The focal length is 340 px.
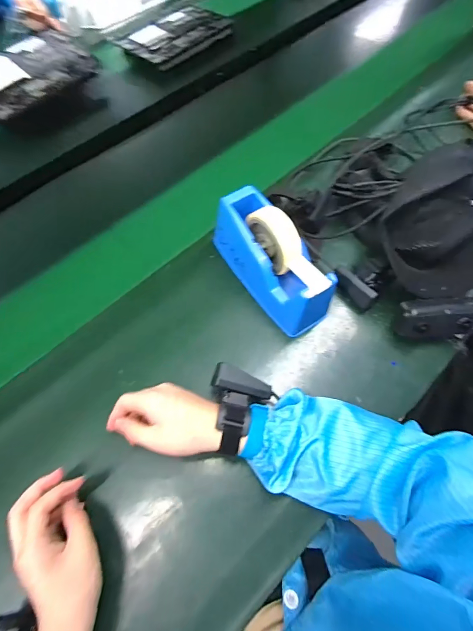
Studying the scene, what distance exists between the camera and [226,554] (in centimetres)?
38.2

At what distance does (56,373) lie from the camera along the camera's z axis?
1.498 feet

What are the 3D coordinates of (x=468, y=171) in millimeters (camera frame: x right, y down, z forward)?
(290, -179, 428)

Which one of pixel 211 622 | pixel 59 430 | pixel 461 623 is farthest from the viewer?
pixel 59 430

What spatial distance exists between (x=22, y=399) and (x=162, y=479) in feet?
0.696

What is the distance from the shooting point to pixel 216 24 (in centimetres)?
85.5

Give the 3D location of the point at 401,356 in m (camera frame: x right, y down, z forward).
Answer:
(0.228, 0.057, 0.474)

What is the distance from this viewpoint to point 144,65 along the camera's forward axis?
85.8 cm

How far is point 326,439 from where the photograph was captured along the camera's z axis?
0.349 metres

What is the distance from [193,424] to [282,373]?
0.166 m

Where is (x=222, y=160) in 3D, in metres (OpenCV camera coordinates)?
(-0.027, -0.298, 0.661)

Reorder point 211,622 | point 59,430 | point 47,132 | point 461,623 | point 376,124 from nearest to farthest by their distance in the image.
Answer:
point 461,623 < point 211,622 < point 59,430 < point 376,124 < point 47,132

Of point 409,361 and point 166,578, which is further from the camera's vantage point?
point 409,361

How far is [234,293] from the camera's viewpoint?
52.0 centimetres

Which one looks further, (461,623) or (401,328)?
(401,328)

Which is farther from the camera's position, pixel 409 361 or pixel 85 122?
pixel 85 122

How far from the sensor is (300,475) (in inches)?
14.39

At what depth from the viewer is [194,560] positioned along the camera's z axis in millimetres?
385

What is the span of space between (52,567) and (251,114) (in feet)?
5.754

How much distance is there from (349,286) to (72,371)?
1.305 ft

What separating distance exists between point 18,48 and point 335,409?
0.951 meters

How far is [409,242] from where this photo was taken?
0.481m

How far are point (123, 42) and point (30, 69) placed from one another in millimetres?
217
